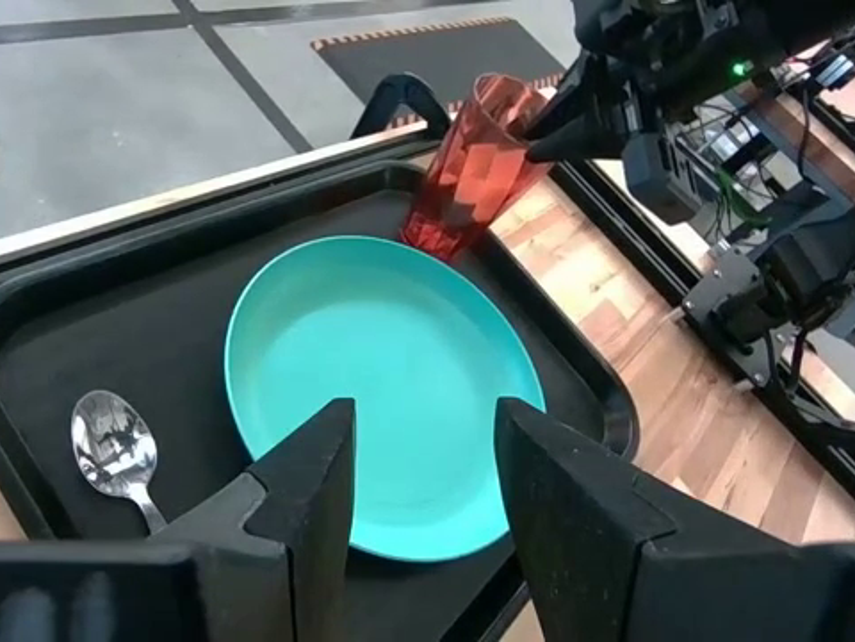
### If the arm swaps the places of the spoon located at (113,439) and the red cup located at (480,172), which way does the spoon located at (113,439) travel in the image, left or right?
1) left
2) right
2

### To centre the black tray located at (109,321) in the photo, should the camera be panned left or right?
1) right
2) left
2

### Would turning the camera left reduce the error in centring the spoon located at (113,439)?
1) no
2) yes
2

